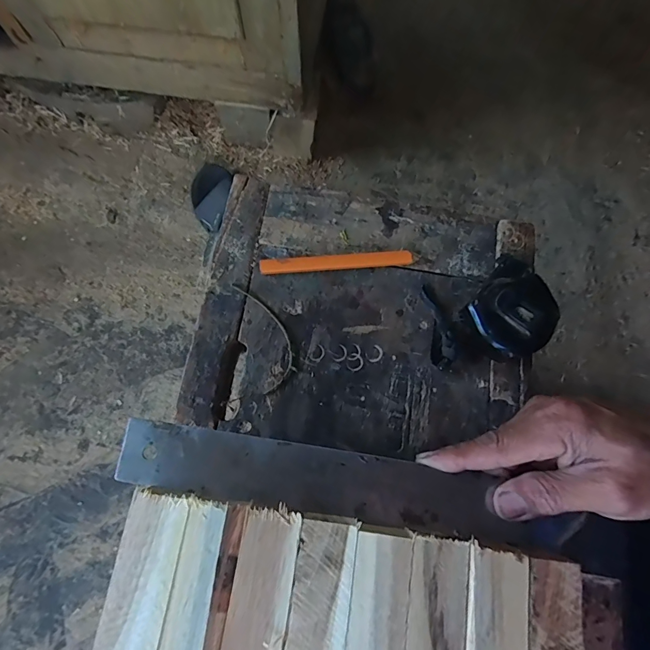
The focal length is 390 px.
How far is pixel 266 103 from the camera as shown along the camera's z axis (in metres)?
0.70

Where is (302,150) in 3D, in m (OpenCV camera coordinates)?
(-0.046, -0.352, 0.786)

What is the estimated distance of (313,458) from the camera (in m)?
0.23

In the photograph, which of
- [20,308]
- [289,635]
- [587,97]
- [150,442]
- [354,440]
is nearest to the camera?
[289,635]

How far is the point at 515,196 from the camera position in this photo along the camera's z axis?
822 millimetres

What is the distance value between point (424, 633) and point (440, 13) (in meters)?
1.34

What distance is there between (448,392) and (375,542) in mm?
124

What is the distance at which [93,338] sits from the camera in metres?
0.74

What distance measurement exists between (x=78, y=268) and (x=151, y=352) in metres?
0.23

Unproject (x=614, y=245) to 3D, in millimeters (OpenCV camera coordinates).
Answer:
(606, -166, 816)

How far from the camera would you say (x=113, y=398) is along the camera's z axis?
71.5 cm

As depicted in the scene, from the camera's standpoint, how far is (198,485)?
226 millimetres

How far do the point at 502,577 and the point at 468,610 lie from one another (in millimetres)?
24

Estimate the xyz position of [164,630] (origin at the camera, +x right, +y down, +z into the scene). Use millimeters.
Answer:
(-78, 149, 190)

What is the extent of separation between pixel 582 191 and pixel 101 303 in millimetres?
1035

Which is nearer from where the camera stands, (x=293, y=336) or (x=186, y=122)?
(x=293, y=336)

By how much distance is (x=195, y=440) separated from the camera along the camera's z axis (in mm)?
233

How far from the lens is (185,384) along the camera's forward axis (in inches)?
10.98

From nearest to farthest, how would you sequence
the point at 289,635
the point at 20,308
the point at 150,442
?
the point at 289,635
the point at 150,442
the point at 20,308

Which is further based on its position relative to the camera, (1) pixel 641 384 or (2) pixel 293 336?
(1) pixel 641 384

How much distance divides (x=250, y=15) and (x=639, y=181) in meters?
0.90

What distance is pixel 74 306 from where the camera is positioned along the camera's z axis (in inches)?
29.84

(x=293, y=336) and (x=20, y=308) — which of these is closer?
(x=293, y=336)
